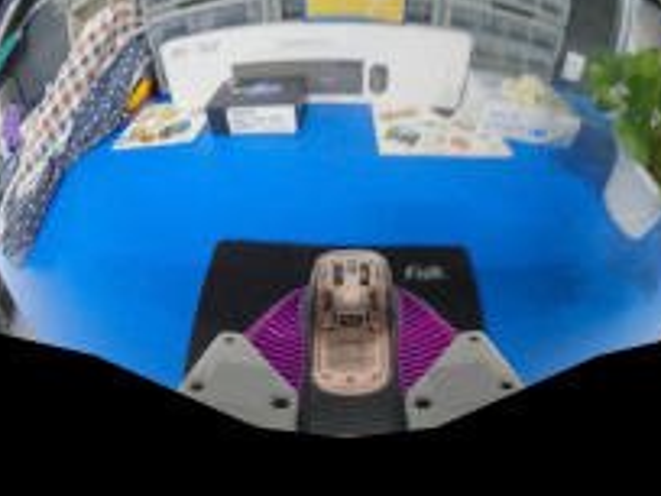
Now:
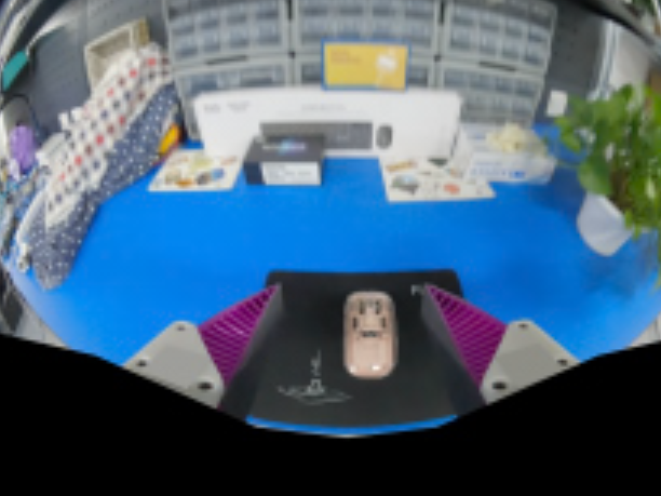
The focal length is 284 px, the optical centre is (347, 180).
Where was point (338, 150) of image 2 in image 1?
[322, 95]
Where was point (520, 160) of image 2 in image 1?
[541, 115]
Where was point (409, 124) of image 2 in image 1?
[409, 66]
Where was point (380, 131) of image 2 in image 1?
[373, 72]
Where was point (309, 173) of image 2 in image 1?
[283, 118]
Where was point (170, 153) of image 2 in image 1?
[140, 109]
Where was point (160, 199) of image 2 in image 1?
[122, 157]
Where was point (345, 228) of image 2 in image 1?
[323, 186]
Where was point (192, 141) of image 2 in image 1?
[163, 94]
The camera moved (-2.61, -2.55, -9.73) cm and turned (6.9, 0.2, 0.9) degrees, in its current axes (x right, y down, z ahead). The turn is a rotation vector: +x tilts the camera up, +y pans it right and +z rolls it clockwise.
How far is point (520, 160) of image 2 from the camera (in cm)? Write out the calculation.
In image 1: (541, 115)
Lens distortion: too large to triangulate
Depth by eye: about 49.3 cm
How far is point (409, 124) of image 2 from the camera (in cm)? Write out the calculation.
In image 1: (409, 66)
Lens distortion: too large to triangulate
Depth by eye: about 54.5 cm
